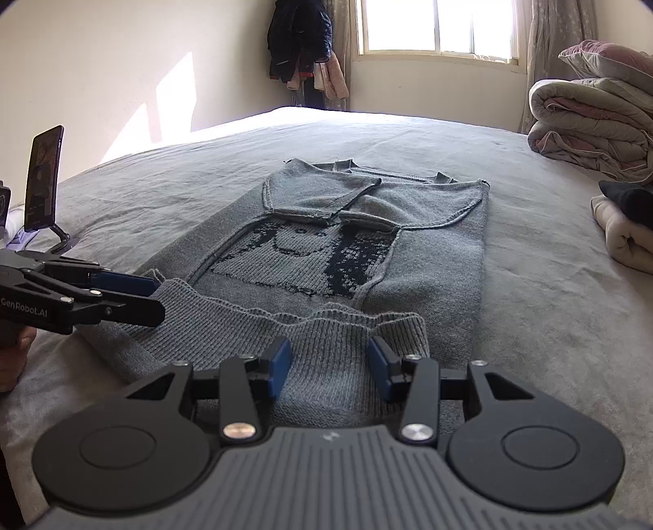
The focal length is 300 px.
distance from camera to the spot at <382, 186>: 0.387 metres
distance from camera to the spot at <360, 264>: 0.237 metres
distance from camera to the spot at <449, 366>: 0.138 metres
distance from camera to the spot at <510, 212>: 0.333 metres
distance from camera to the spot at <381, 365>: 0.110 metres
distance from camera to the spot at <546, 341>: 0.159 metres
